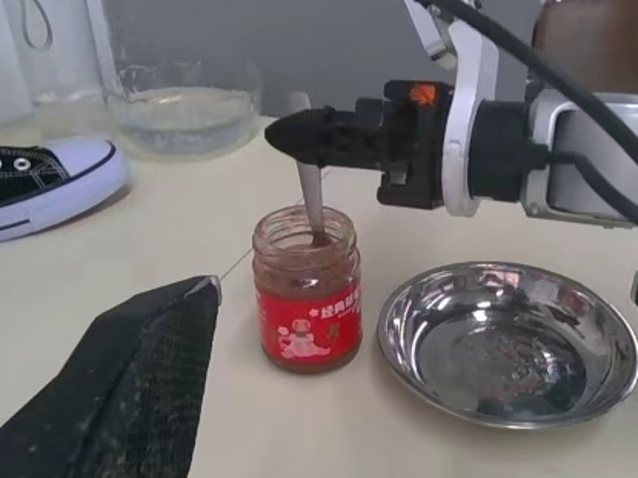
camera to the reddish jam located at [305, 243] distance pls
a) 12.4 inches b) 5.7 inches c) 27.0 inches
Answer: a)
I'm wondering how far the reddish jam located at [305, 243] is from the spoon located at [311, 195].
Answer: 1.0 inches
For this image, is the round steel dish located at [508, 363] less than 20 inches away from the camera?
a) No b) Yes
Answer: b)
Which is closest to the camera between the spot at pixel [518, 434] and the spot at pixel [3, 100]?
a) the spot at pixel [3, 100] b) the spot at pixel [518, 434]
Answer: b)
I'd like the distance from the camera to the spoon located at [311, 195].
a) 12.2 inches b) 19.0 inches
Answer: a)
Between the spot at pixel [338, 401] and the spot at pixel [20, 171], which is nearer the lens?
a) the spot at pixel [20, 171] b) the spot at pixel [338, 401]
Answer: b)
